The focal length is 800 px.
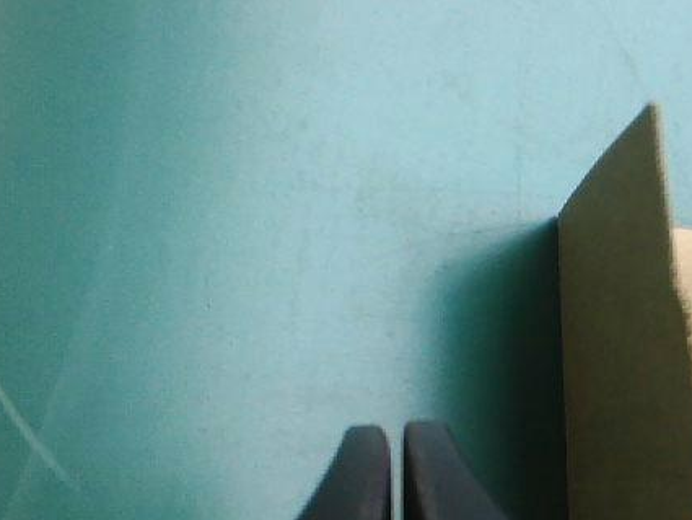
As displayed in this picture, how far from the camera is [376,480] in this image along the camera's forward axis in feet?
0.319

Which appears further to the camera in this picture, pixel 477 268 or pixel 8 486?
pixel 477 268

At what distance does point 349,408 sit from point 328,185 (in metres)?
0.086

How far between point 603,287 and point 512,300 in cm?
4.4

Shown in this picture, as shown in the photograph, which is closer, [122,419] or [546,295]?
[122,419]

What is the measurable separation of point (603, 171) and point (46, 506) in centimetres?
21.9

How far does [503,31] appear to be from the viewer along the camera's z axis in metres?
0.354

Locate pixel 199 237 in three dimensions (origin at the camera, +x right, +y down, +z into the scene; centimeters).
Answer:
(-5.3, -0.8, 29.4)

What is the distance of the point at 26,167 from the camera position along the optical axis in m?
0.286

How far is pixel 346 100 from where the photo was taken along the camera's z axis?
1.066 feet

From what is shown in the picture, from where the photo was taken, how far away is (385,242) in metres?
0.311

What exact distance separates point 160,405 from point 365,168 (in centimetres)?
11.8

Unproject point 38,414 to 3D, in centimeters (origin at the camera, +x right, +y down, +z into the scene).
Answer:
(-9.8, 5.0, 26.4)

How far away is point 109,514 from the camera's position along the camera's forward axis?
26.1cm

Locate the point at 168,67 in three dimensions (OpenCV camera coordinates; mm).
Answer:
(-67, -72, 310)

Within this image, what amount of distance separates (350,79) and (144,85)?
0.264 ft

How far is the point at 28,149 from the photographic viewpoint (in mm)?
288

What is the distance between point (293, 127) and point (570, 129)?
12.3cm

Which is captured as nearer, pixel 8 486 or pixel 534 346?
pixel 8 486

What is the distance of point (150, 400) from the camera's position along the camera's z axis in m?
0.274

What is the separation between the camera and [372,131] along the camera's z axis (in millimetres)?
324
